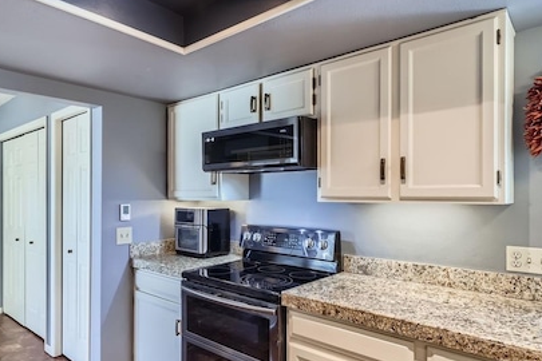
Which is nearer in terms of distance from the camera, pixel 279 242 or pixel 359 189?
pixel 359 189

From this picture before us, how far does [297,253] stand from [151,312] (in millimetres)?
1072

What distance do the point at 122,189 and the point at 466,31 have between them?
219 centimetres

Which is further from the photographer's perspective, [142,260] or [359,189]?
[142,260]

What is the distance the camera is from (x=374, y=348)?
144cm

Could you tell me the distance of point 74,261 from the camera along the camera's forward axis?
2.77m

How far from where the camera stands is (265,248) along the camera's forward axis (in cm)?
242

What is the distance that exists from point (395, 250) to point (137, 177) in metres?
1.82

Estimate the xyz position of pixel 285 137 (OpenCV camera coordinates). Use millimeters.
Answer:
(67, -221, 1932)

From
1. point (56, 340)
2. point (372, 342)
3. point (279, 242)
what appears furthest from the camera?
point (56, 340)

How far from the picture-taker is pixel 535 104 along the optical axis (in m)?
1.62

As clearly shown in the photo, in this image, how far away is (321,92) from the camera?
6.56 feet

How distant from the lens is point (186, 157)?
2671 mm

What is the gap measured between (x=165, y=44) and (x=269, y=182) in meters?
1.12

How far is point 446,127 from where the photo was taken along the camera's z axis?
1.63 metres

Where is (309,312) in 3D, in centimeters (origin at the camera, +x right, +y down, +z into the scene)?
(16, 58, 160)

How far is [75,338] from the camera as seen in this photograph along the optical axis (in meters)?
2.73

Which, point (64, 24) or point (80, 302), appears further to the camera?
point (80, 302)

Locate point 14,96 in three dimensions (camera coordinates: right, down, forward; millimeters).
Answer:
(-2567, -830, 3456)

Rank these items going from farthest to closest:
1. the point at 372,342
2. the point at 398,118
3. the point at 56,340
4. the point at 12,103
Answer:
the point at 12,103, the point at 56,340, the point at 398,118, the point at 372,342

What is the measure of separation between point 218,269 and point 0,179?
3286 millimetres

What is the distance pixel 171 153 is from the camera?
2800mm

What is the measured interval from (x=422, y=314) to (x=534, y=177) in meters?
0.82
